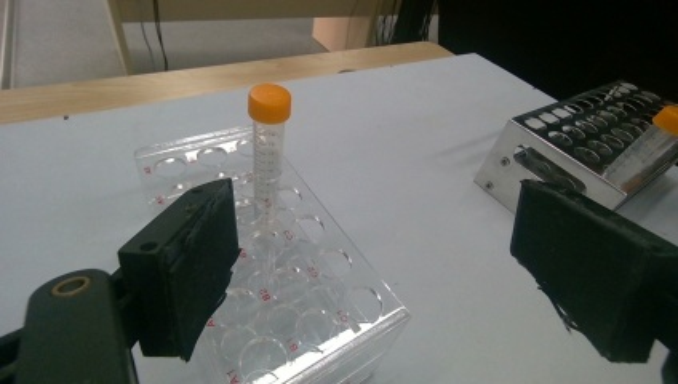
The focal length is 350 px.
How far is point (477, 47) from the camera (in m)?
1.298
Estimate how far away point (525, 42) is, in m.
1.115
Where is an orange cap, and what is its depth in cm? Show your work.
Position in the image: (269, 100)
Edges: (248, 104), (290, 104)
Apparent size = 290 - 248 = 42 px
True size: about 2.0 cm
Distance from the camera = focal length * true size / apparent size = 350 * 2.0 / 42 = 16.7 cm
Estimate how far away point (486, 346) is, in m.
0.224
